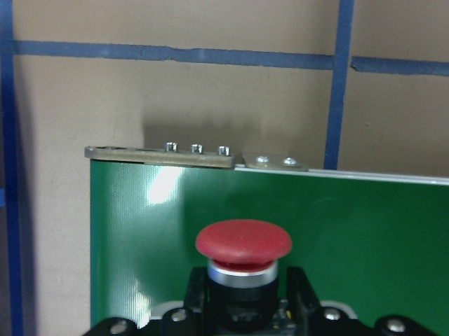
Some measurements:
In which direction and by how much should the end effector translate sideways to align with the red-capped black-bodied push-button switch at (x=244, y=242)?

left 5 mm

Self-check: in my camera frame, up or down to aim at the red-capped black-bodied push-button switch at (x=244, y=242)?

up

